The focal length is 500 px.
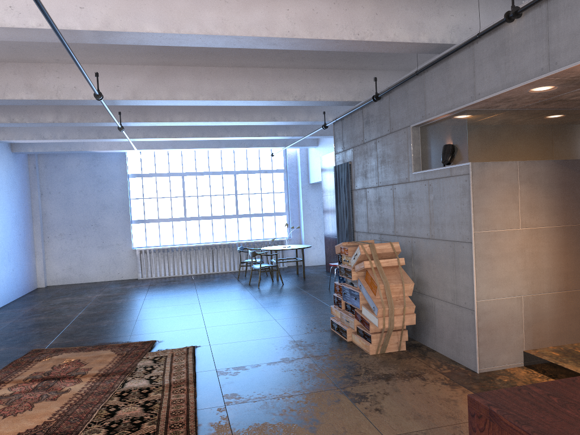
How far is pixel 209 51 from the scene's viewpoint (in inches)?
270

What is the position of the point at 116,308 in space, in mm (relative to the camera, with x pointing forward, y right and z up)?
(9825, -3817, -1566)

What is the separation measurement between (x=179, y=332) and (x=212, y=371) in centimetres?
213

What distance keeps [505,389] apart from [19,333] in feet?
26.8

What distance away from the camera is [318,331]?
7.17m

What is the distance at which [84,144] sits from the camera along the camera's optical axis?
12.4 metres

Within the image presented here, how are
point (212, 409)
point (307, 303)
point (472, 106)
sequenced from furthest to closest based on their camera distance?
point (307, 303), point (472, 106), point (212, 409)

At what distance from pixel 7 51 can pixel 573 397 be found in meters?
7.26

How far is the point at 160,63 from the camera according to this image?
23.8 ft

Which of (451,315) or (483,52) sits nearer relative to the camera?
(483,52)

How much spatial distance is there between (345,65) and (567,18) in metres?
4.48

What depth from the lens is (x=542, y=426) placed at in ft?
5.80

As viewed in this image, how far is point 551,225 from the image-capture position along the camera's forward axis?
17.4 ft

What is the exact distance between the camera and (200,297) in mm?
10576

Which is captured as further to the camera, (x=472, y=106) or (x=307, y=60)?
(x=307, y=60)

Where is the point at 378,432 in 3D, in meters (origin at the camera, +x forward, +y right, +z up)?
(3.90, 0.52, -1.59)

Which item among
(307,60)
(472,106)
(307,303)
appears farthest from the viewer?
(307,303)

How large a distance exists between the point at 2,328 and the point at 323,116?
22.5 ft

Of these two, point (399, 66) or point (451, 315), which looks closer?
point (451, 315)

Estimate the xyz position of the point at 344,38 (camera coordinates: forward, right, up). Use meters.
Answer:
(5.13, 0.34, 1.94)

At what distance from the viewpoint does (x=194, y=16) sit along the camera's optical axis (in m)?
4.74

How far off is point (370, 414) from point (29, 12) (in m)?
4.56

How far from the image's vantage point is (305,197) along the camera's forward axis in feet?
49.8
